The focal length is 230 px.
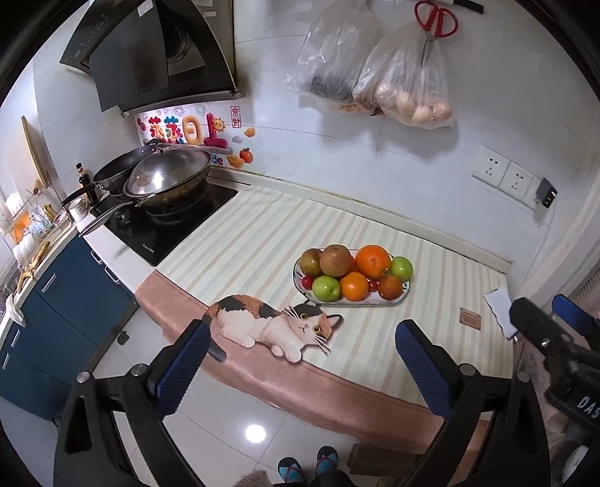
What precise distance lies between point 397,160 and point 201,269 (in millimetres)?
590

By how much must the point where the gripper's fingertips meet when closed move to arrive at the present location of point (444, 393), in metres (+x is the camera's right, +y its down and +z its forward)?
(0.052, 0.016, -0.070)

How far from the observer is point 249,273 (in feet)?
1.806

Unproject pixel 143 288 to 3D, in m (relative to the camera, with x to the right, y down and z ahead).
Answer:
(-0.418, 0.091, 0.502)

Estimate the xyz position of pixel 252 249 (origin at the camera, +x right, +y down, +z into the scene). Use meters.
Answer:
(-0.130, -0.012, 0.603)

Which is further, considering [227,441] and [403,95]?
[227,441]

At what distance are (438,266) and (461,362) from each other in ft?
0.935

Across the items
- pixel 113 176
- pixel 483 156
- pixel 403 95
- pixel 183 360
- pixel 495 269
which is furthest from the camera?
pixel 113 176

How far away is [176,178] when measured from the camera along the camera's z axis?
56.8 cm

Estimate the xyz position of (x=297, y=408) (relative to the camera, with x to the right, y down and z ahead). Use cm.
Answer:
(-0.7, 28.9, 36.2)

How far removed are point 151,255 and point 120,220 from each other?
1.048 feet

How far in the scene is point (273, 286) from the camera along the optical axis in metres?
0.525

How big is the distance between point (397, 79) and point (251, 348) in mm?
619

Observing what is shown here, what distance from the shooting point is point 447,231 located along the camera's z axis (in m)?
0.597

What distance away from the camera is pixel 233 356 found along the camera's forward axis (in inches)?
16.06

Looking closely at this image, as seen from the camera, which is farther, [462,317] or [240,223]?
[240,223]

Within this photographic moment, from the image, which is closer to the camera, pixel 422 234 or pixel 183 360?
pixel 183 360

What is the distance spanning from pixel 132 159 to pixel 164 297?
827 millimetres

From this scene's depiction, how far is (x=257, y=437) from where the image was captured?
0.842m

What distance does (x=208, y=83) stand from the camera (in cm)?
49.8

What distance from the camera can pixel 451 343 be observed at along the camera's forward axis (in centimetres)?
41.6

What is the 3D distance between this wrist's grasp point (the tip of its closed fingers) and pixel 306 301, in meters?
0.377

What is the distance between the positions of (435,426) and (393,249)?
472 millimetres

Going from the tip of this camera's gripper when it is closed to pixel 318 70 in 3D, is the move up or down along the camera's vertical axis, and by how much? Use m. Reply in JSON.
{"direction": "up", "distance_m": 0.407}

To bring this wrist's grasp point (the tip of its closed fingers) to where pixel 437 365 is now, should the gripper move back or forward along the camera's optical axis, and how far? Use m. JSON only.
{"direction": "back", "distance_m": 0.060}

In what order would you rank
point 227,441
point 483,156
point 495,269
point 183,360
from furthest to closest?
point 227,441
point 495,269
point 483,156
point 183,360

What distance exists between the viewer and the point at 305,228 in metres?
0.663
